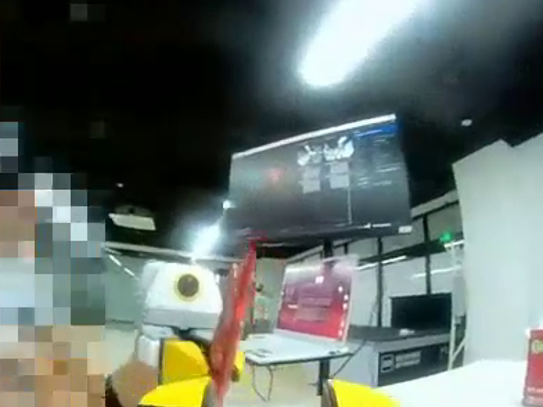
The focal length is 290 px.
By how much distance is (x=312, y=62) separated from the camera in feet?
5.690

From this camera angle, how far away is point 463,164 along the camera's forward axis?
261.4 cm

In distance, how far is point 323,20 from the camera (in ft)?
5.290

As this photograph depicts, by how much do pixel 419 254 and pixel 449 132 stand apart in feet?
6.376

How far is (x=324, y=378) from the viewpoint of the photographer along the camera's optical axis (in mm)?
771

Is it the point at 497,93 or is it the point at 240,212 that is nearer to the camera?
the point at 240,212

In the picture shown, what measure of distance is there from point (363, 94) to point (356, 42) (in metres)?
0.713

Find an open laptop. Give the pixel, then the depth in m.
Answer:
[302, 316], 0.815 m

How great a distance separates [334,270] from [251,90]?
189.4cm

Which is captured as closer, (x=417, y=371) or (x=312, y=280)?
(x=312, y=280)

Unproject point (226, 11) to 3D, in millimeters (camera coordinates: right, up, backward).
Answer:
(-284, 1269, -1601)

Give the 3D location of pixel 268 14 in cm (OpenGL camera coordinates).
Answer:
(-2.0, 124.1, -161.8)

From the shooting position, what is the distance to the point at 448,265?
123.66 inches

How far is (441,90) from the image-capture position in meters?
1.949

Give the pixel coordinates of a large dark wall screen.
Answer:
(315, 177)

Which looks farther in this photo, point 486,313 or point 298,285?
point 486,313

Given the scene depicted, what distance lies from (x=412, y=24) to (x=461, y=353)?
9.007ft

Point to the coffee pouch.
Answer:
(229, 308)

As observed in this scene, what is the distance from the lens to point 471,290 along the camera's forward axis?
7.154 ft

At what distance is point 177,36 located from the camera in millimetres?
1776
